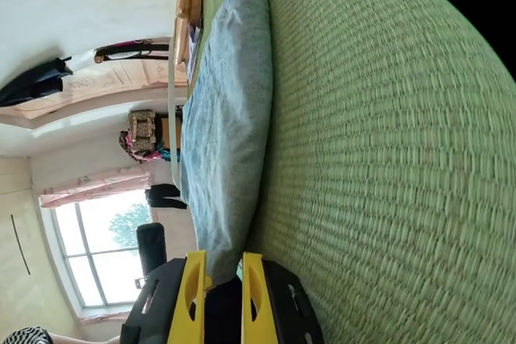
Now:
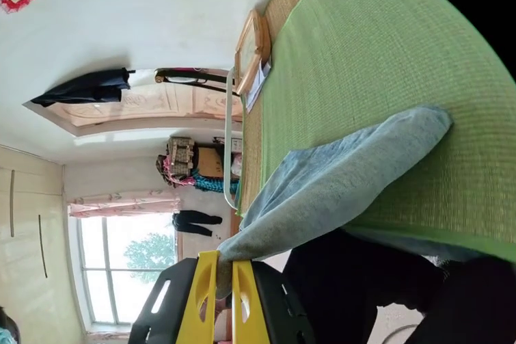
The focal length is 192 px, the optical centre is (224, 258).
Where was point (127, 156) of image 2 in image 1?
[90, 137]
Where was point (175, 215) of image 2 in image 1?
[146, 190]
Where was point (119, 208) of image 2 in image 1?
[89, 191]
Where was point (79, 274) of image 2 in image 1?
[62, 263]
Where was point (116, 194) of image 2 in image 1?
[84, 177]
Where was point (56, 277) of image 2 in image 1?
[40, 270]
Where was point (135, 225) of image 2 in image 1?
[108, 206]
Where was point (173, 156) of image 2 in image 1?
[134, 132]
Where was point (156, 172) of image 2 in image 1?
[121, 149]
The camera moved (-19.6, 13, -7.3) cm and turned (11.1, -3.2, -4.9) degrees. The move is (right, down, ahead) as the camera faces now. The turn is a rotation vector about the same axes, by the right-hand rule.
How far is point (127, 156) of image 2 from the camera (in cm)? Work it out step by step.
Same point in image 1: (90, 137)
Lens distortion: too large to triangulate
Depth ≈ 295.1 cm
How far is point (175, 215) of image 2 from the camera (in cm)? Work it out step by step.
Same point in image 1: (146, 190)
Lens distortion: too large to triangulate
Depth ≈ 339.5 cm
